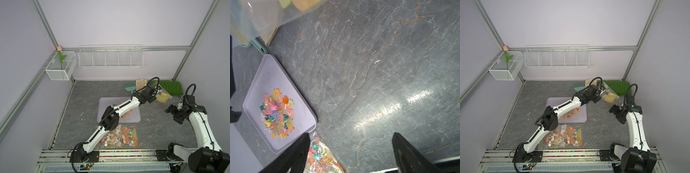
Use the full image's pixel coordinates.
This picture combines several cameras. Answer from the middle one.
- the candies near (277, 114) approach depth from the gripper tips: 8.7 inches
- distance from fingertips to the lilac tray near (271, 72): 14.3 inches
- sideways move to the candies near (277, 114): left 11.1 inches
